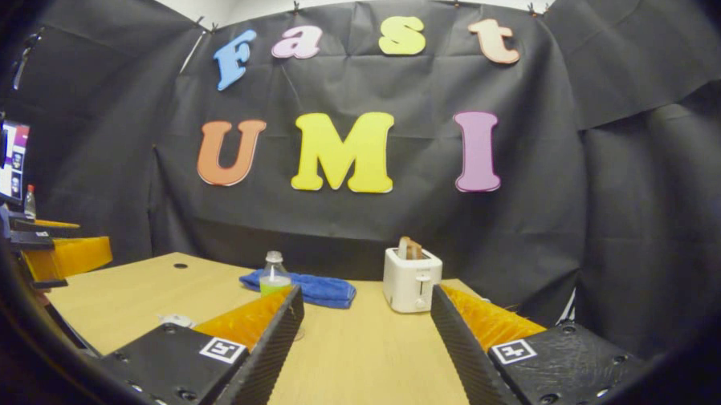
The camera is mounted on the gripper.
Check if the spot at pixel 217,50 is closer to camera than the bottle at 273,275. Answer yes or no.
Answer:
No
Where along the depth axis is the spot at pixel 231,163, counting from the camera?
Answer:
It's 95.3 centimetres away.
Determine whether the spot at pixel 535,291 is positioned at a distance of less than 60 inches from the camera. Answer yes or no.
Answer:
Yes
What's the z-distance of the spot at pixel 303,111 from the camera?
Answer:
About 90.7 centimetres.
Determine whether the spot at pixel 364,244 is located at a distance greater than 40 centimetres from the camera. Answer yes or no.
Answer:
Yes
